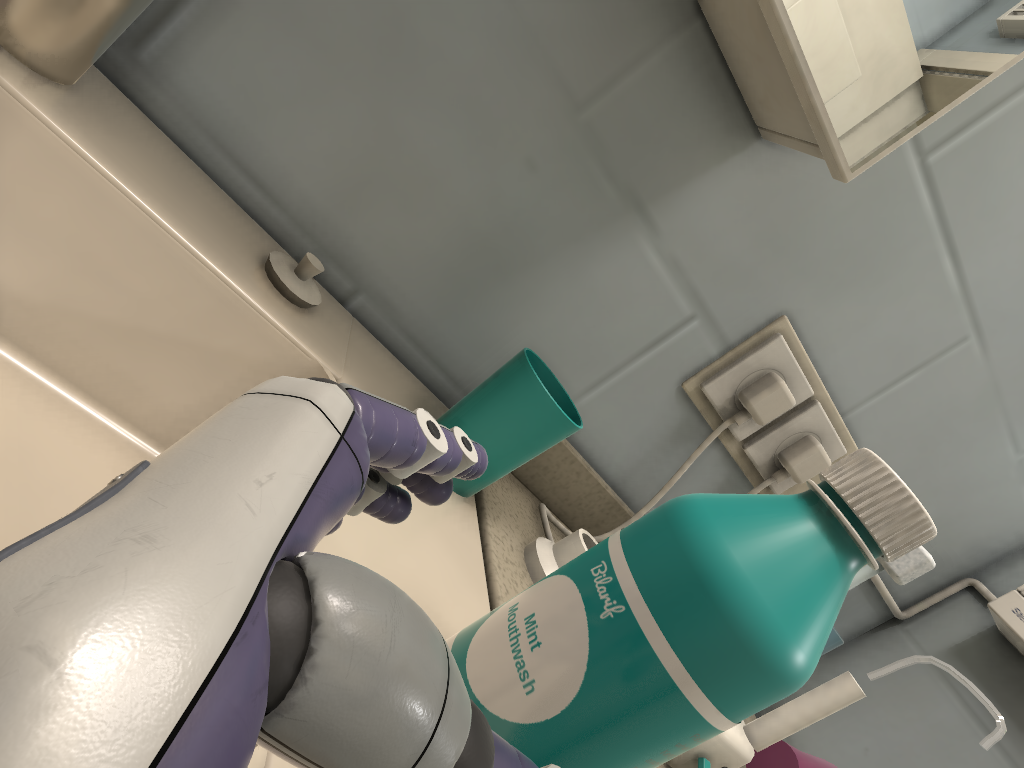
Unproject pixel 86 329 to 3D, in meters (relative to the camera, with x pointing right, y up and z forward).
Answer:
(-0.241, 0.031, 0.348)

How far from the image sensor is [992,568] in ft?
2.583

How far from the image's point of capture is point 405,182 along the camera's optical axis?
446mm

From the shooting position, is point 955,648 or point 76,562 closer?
point 76,562

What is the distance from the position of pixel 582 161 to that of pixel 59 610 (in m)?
0.446

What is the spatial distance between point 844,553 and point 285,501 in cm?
18.4

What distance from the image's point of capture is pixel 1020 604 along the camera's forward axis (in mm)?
687

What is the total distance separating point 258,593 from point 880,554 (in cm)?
20.3

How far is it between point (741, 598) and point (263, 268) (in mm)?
348

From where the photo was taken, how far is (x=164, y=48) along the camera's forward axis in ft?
1.260

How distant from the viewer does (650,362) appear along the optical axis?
55.6 cm

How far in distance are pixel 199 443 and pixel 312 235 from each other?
0.383 meters

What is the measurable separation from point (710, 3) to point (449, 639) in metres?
0.408

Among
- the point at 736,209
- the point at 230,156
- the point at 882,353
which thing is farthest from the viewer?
the point at 882,353

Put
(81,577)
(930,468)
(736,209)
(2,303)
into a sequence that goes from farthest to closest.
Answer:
(930,468), (736,209), (2,303), (81,577)

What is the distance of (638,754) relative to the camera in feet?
0.670

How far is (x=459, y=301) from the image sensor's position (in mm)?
499

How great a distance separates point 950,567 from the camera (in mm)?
781

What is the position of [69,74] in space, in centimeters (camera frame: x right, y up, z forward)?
(-23.9, 16.7, 33.1)

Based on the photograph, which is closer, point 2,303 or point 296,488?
point 296,488

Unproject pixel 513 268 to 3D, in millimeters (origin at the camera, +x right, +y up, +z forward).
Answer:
(1, 92, 491)

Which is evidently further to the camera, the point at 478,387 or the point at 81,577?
the point at 478,387

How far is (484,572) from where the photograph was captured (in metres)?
0.406
